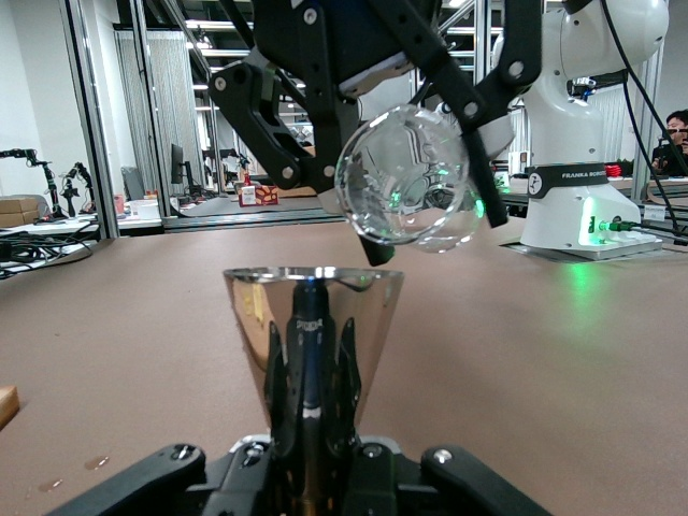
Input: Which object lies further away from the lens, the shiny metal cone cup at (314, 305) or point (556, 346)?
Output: Point (556, 346)
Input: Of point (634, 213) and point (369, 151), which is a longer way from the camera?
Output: Point (634, 213)
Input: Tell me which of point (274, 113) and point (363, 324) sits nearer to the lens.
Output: Point (363, 324)
